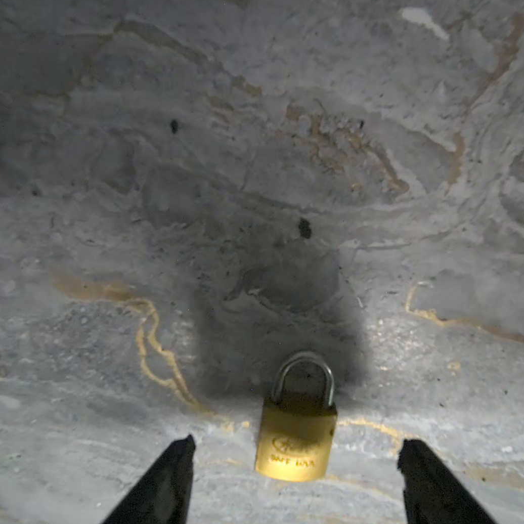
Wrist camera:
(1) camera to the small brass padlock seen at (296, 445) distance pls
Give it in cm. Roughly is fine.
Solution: 11
